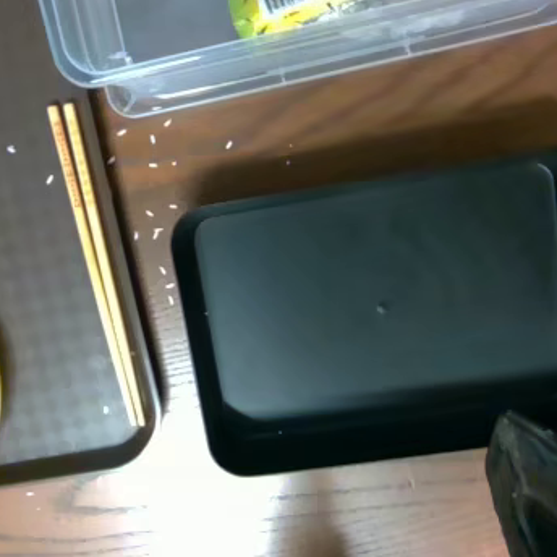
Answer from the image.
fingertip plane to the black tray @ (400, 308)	0.251m
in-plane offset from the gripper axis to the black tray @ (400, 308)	right: 0.124m / down: 0.111m
